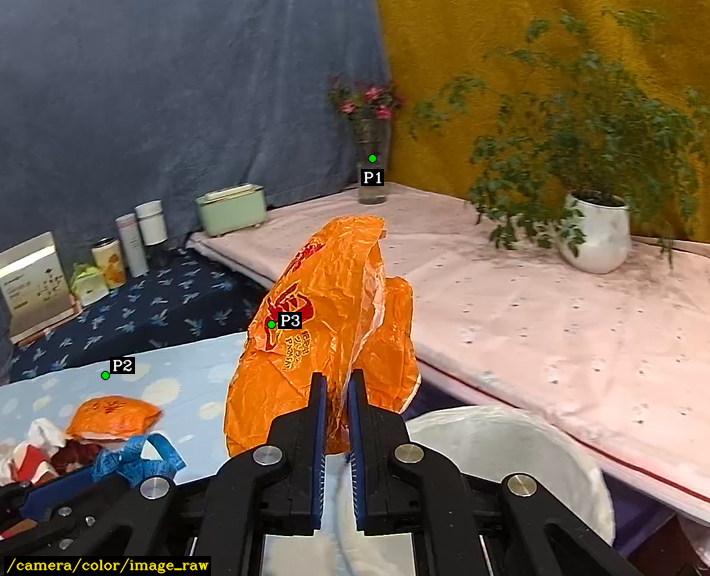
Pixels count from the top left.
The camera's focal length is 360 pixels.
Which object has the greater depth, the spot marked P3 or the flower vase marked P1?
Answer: the flower vase marked P1
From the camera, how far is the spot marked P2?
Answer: roughly 48.7 centimeters
